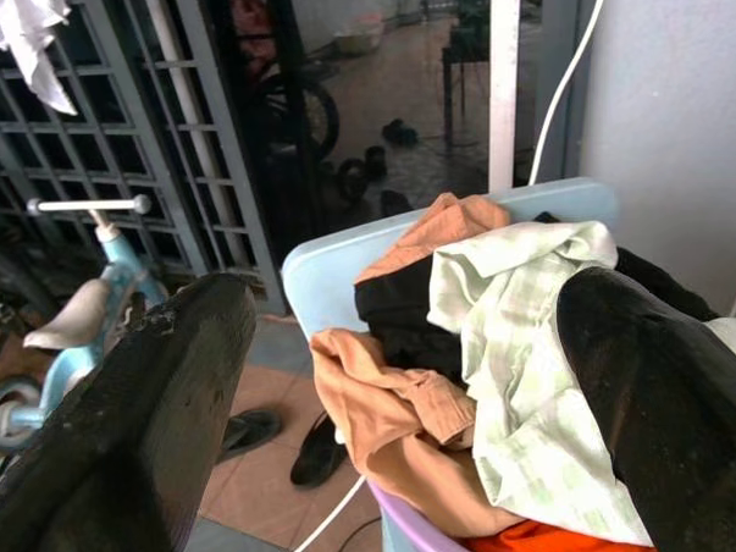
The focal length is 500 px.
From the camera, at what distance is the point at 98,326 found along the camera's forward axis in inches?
43.53

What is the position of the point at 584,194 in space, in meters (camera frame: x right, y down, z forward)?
(0.234, -0.087, 0.526)

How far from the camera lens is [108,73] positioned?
3.568 feet

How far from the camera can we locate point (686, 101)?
79.6 cm

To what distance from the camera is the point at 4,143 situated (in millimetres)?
1326

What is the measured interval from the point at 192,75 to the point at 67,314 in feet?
1.919

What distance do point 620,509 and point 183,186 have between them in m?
1.183

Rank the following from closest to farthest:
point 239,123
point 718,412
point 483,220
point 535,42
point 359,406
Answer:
point 718,412 → point 359,406 → point 483,220 → point 535,42 → point 239,123

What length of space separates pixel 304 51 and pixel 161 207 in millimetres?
543

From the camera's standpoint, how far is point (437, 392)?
34.4 cm

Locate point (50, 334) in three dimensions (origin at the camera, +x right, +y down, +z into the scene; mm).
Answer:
(-659, 121, 1036)

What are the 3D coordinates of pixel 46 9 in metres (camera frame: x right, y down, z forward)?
(-0.659, -0.549, 1.022)

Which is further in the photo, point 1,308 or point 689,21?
point 1,308

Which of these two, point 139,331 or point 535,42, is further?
point 535,42

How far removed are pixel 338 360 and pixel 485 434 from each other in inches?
5.00

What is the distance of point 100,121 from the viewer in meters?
1.187

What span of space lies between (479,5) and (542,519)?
89.2 cm

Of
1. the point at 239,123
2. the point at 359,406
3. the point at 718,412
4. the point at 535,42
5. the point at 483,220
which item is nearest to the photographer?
the point at 718,412

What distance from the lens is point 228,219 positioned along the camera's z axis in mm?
1266

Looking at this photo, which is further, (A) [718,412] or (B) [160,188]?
(B) [160,188]

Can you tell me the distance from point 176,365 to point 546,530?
0.297 m

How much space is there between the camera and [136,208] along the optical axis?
3.715ft

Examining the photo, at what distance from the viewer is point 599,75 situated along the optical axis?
2.695 ft
